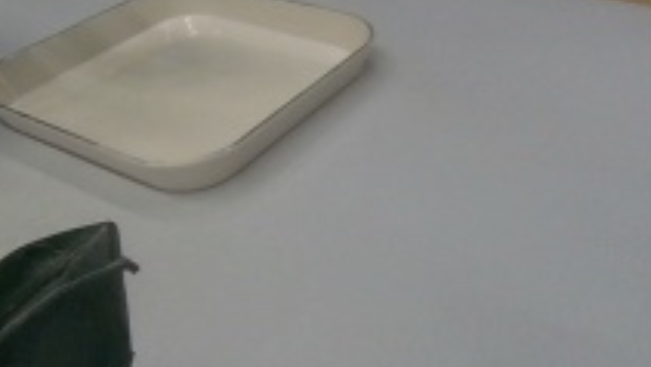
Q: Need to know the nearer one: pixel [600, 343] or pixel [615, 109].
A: pixel [600, 343]
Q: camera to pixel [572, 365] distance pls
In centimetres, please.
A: 19.0 cm
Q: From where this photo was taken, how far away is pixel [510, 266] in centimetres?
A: 22.4 cm
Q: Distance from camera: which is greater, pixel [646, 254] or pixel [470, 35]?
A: pixel [470, 35]
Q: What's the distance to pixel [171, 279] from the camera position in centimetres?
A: 23.6 cm
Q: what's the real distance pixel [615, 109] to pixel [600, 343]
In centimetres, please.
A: 14.0 cm
